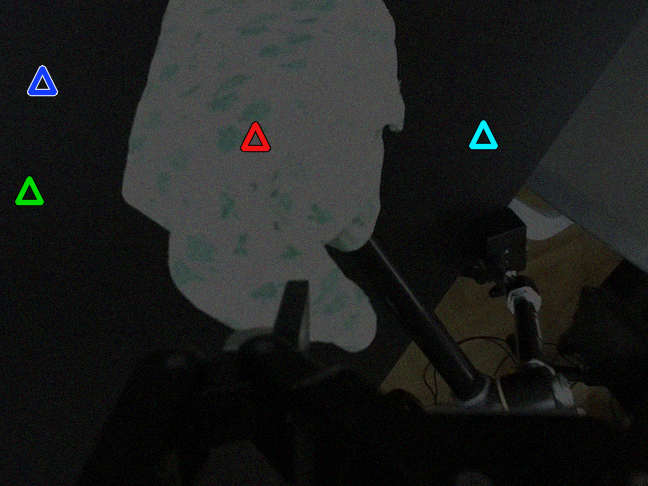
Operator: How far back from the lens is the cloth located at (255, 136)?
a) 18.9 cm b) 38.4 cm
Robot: a
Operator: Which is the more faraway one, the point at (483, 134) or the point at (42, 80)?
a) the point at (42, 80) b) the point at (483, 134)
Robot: b
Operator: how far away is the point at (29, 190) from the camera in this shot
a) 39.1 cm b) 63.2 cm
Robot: a
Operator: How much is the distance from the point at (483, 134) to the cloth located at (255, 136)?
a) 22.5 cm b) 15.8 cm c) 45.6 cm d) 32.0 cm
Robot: d
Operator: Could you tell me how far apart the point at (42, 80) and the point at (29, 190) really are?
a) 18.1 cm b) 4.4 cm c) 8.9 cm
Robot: c
